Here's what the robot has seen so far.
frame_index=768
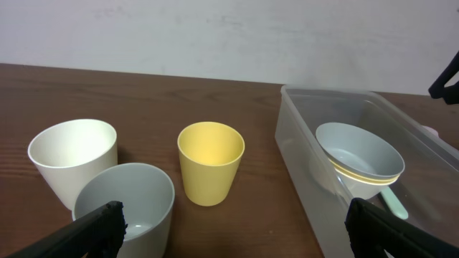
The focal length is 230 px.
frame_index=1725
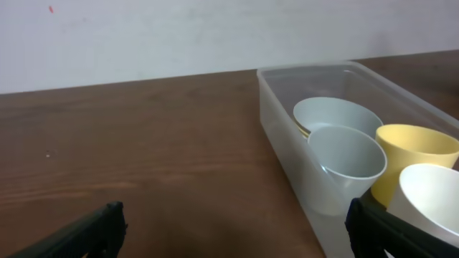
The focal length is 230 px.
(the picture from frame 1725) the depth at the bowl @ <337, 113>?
37.1 centimeters
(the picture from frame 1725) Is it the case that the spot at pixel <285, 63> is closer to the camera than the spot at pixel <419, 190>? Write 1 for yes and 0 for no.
0
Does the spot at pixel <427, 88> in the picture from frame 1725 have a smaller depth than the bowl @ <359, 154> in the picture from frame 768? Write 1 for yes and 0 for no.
0
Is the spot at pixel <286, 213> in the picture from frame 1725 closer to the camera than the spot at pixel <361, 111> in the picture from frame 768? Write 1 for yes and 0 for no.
1
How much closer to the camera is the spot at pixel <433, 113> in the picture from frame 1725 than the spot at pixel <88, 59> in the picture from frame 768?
27.5 centimeters
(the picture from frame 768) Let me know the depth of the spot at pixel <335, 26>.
55.5 centimeters
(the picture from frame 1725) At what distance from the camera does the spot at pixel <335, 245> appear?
22.8 centimeters
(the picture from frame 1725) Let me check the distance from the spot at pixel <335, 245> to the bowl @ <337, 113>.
21.1 centimeters
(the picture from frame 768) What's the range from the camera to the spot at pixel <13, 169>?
29.8 centimeters
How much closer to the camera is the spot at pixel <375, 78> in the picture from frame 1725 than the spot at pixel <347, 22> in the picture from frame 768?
20.1 centimeters
